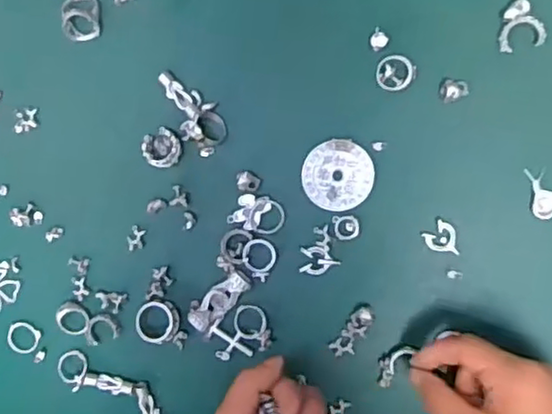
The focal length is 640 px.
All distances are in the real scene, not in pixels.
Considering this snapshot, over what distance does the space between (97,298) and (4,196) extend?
0.308 ft

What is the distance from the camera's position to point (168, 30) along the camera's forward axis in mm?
404

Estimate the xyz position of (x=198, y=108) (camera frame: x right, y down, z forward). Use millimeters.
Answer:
(-49, -62, 402)

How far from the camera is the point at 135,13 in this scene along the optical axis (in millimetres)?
402

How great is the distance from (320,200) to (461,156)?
8.6 centimetres

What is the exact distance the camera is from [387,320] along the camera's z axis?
0.403 meters

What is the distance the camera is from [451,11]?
15.18 inches

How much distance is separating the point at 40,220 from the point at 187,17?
16.4 cm

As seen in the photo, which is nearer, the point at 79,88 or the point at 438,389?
the point at 438,389

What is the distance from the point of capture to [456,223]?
39.4cm

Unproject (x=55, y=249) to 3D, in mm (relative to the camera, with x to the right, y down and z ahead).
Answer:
(-148, 28, 417)

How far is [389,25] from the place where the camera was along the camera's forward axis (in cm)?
38.8

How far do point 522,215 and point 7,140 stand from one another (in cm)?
32.7

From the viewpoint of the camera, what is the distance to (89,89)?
1.336 ft

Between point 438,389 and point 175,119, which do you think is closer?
point 438,389

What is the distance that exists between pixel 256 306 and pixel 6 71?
0.745 ft

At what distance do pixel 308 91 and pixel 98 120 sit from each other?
5.32 inches

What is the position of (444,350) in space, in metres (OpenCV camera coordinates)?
(0.093, 0.081, 0.366)

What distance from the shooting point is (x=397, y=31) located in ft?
1.274

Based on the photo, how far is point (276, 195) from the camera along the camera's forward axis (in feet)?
1.327
